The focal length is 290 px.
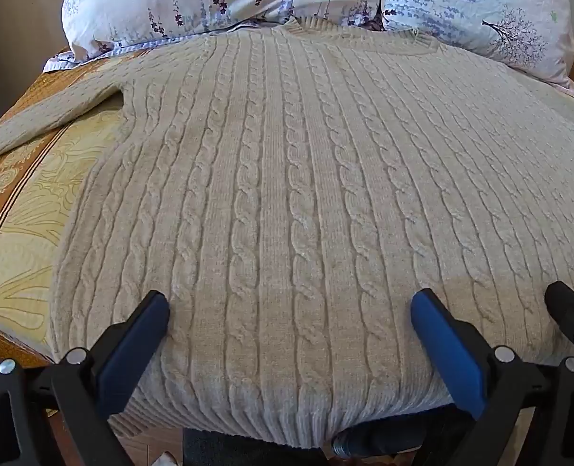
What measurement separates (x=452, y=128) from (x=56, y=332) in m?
0.278

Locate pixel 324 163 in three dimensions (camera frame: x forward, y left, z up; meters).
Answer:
(0.158, -0.021, 0.038)

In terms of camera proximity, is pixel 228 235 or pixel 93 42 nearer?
pixel 228 235

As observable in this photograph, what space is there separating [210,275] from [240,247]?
1.8 cm

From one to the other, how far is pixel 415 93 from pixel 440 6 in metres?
0.233

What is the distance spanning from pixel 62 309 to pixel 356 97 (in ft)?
0.782

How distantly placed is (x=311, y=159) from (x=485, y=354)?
130 mm

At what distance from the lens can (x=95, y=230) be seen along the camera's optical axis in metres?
0.130

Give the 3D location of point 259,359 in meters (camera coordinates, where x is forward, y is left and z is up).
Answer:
(0.101, 0.010, -0.047)

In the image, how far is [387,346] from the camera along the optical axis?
0.103 m

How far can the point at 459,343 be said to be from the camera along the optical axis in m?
0.073

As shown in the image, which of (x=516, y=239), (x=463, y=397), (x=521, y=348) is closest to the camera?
(x=463, y=397)

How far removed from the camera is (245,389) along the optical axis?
96mm

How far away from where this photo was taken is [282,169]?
155 millimetres

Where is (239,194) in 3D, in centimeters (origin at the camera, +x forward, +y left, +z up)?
(14.5, 2.4, 1.9)

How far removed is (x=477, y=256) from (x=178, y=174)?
0.165m

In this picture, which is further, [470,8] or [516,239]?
[470,8]

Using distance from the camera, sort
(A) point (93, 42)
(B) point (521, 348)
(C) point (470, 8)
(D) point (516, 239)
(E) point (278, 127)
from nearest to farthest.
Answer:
(B) point (521, 348) → (D) point (516, 239) → (E) point (278, 127) → (C) point (470, 8) → (A) point (93, 42)

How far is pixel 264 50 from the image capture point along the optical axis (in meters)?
0.273

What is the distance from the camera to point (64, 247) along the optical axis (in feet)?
0.397

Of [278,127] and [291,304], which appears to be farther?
[278,127]

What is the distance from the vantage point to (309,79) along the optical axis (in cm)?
22.6

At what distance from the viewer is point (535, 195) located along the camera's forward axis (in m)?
0.143
